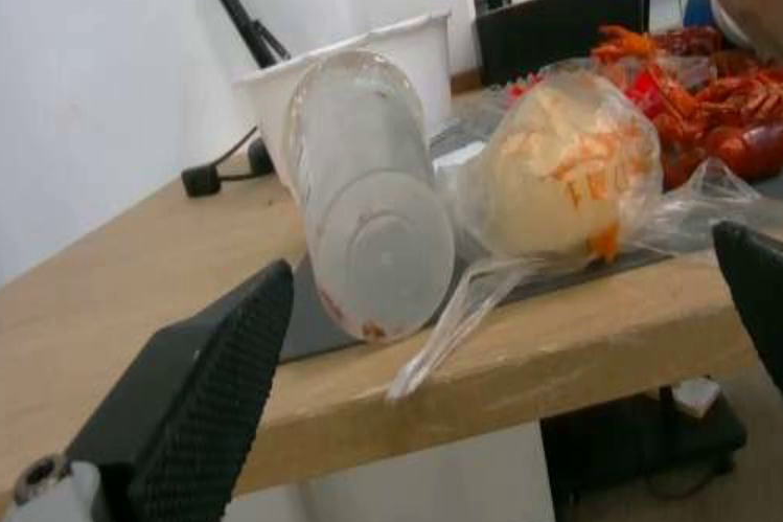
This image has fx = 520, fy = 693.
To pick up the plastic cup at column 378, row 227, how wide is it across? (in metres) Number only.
0.053

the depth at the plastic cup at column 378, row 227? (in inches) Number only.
7.7

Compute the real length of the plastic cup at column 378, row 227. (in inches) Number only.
5.5

